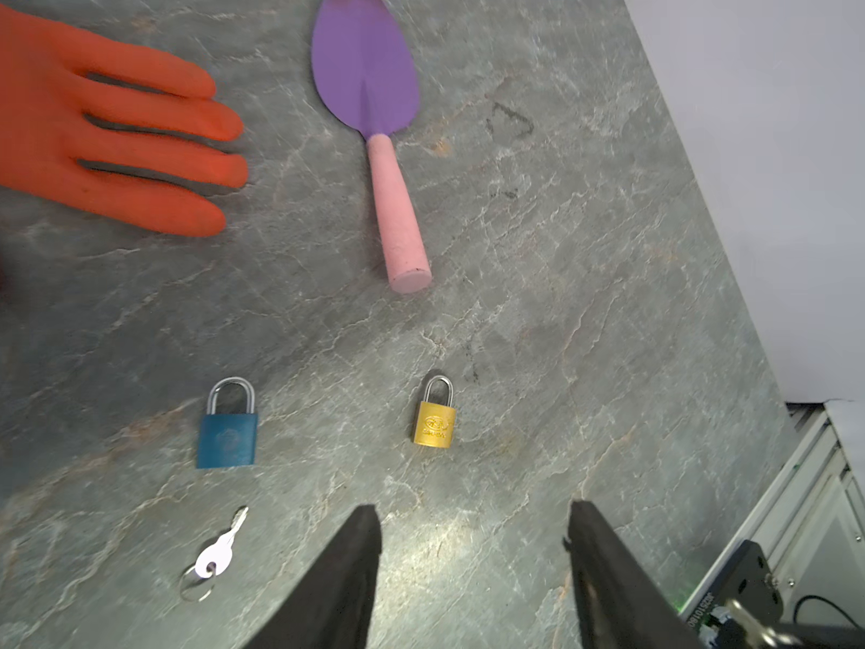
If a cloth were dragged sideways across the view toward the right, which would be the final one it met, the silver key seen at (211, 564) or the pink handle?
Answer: The pink handle.
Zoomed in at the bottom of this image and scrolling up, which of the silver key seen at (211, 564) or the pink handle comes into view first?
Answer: The silver key.
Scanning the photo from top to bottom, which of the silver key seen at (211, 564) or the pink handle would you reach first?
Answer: The pink handle.
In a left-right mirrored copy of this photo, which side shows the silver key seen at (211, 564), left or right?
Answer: Right.
